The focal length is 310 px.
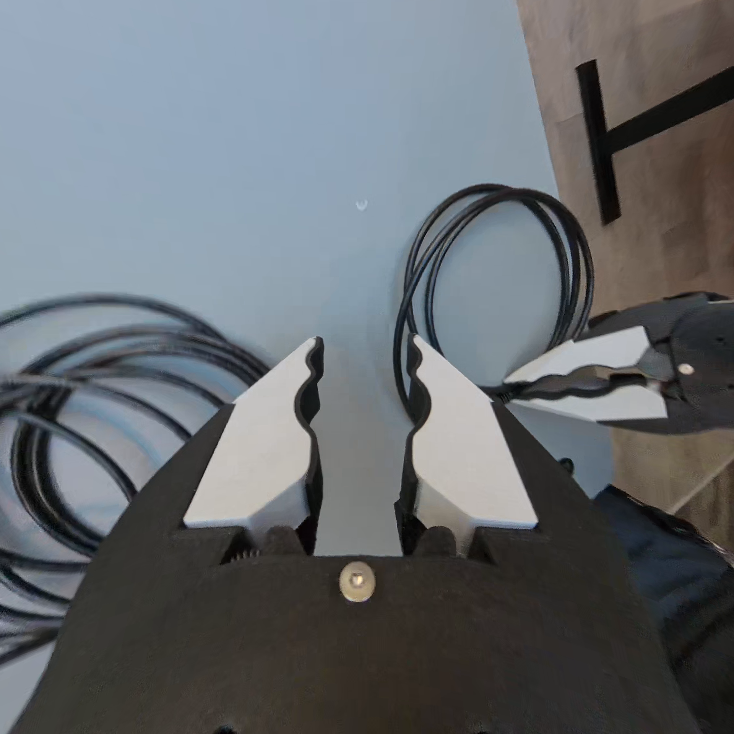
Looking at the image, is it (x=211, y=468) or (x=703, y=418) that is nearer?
(x=211, y=468)

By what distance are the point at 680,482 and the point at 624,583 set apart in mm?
2727

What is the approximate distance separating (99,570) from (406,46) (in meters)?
0.298

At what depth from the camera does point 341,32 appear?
0.189 m

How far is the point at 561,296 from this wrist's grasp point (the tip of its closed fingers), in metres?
0.232

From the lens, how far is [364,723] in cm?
3.8

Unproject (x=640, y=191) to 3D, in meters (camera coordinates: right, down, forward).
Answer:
(1.179, -0.755, 1.326)

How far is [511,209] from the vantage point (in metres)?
0.252

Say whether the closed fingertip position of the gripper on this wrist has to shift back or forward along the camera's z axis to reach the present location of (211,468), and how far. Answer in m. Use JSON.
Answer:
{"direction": "back", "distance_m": 0.079}

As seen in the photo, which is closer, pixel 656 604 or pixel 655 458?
pixel 656 604

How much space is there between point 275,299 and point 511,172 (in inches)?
8.34

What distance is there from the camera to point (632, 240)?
4.471ft

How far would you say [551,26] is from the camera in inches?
41.26

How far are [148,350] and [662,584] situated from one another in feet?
1.647

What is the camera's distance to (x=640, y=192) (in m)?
1.327

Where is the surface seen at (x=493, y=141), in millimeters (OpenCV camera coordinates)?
(97, -173, 236)

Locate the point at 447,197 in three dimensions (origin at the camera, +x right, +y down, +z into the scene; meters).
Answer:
(0.060, -0.128, 0.232)

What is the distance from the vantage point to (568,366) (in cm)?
23.8

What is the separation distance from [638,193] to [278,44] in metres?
1.759

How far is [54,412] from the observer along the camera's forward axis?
6.79 inches

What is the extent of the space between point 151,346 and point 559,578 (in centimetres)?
20.4

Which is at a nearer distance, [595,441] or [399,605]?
[399,605]

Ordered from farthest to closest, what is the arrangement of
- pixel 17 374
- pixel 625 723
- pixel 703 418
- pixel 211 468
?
pixel 703 418 > pixel 17 374 > pixel 211 468 > pixel 625 723

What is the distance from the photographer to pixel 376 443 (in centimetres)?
24.9

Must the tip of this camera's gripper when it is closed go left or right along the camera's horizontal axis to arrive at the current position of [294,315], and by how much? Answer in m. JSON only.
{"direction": "left", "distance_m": 0.048}

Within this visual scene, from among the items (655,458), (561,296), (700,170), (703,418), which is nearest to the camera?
(703,418)

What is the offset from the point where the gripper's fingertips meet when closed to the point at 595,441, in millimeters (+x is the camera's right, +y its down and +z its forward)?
(254, 97, 189)
